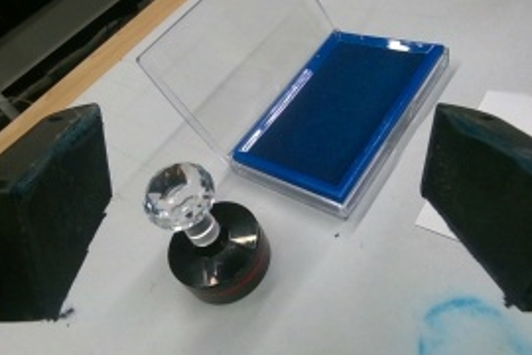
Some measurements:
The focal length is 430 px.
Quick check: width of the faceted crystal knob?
Probably around 3.1 centimetres.
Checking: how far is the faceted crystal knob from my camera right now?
It's 19.5 centimetres away.
